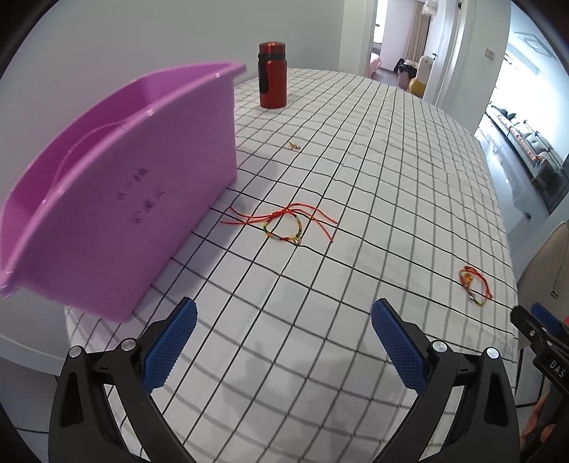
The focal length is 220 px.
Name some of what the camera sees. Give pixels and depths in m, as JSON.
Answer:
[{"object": "checked tabletop", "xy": [356, 178], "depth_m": 0.352}, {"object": "loose red tails", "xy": [305, 208], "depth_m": 0.312}, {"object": "red bottle", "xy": [272, 75], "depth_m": 0.420}, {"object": "purple bin", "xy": [125, 178], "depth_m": 0.142}]

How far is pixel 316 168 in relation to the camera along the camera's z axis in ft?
1.19

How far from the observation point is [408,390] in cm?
17.7

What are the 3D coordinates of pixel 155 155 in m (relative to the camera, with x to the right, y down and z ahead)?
(-0.116, -0.076, 0.164)

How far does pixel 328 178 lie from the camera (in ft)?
1.14

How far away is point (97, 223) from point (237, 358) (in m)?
0.19

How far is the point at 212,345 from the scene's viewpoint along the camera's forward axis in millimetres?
211

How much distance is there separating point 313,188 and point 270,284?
16.7 cm

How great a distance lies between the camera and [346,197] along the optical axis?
0.33 metres

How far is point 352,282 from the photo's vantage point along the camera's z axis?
0.25m

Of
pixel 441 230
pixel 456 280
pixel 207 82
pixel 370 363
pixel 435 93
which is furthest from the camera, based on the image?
pixel 435 93

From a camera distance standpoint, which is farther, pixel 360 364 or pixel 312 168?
pixel 312 168

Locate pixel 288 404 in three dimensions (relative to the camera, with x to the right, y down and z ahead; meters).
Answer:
(0.005, 0.170, 0.179)

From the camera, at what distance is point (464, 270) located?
0.26 m

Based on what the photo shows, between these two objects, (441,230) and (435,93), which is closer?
(441,230)

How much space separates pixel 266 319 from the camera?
0.753 feet

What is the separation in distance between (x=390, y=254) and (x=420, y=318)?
98 millimetres

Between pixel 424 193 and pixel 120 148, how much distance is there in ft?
1.45
